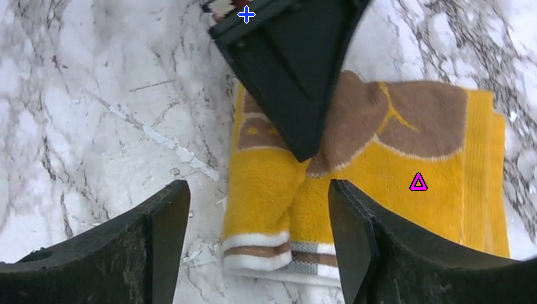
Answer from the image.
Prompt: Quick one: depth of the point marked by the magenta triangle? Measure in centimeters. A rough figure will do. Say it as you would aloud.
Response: twenty-three centimetres

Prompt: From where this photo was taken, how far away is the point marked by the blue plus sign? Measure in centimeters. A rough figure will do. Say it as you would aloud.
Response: fifteen centimetres

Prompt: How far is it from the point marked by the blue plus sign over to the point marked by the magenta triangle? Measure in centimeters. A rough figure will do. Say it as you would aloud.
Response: fifteen centimetres

